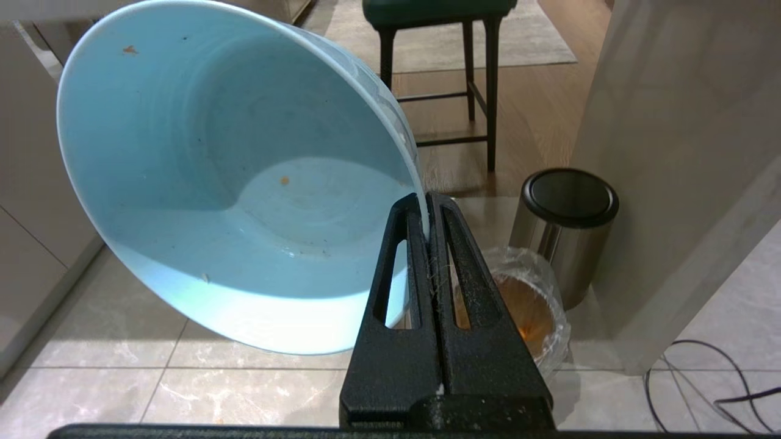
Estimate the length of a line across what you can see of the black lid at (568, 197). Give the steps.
True span: about 20.1 cm
Edges: (523, 188), (617, 207)
Apparent span = sqrt((617 - 523)^2 + (207 - 188)^2) = 96 px
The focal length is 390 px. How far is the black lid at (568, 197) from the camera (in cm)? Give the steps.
Depth = focal length * true span / apparent span = 390 * 20.1 / 96 = 81.7 cm
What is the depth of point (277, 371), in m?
0.95
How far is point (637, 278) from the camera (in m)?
0.84
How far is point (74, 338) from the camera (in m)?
1.07
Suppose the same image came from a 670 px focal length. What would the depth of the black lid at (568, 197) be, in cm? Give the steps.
Depth = focal length * true span / apparent span = 670 * 20.1 / 96 = 140.3 cm
